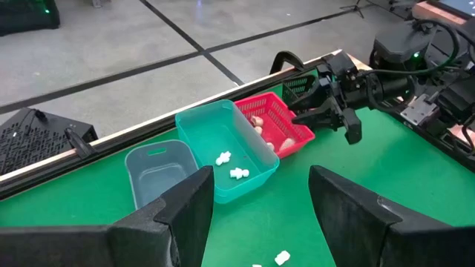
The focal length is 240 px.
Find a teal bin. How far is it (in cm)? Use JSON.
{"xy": [217, 130], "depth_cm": 52.2}
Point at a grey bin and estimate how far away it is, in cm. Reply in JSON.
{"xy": [160, 163], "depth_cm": 43.5}
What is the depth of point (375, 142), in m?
0.599
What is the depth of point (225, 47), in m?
2.455
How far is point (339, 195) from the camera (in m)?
0.080
